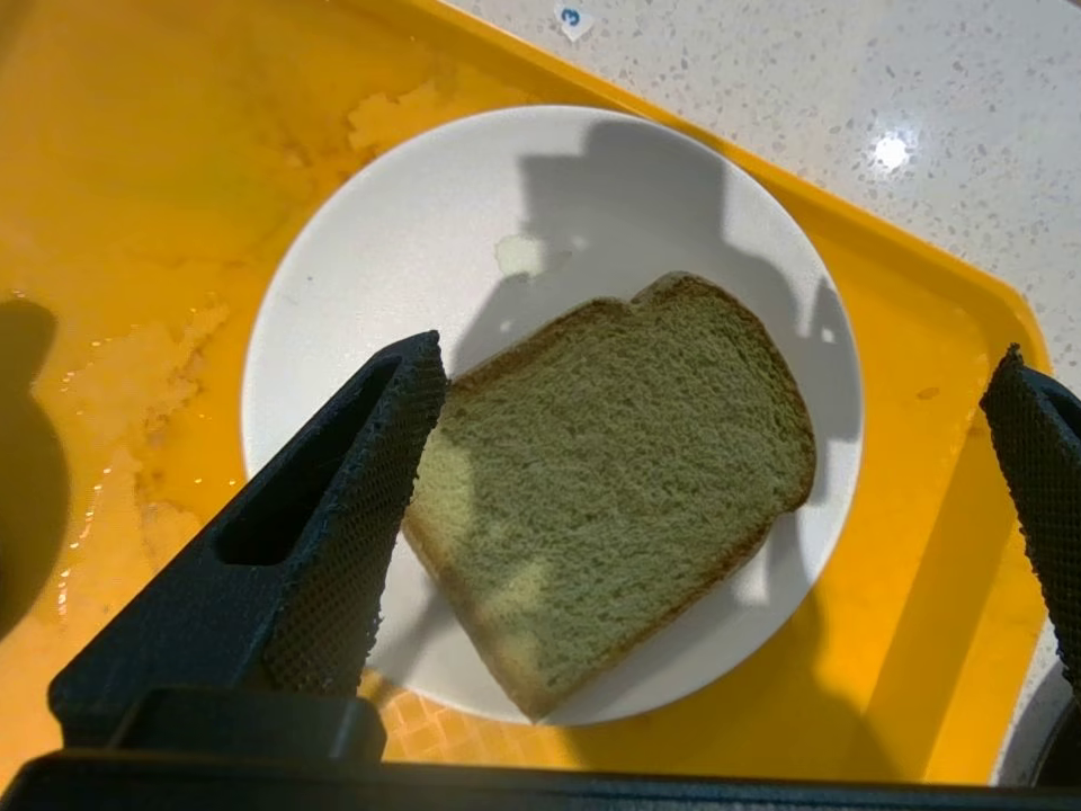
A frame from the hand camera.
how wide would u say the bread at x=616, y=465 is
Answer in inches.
about 5.2 in
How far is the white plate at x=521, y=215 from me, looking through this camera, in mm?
about 239 mm
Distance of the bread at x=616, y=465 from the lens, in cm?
about 23.1 cm
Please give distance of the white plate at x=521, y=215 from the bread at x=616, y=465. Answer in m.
about 0.088 m
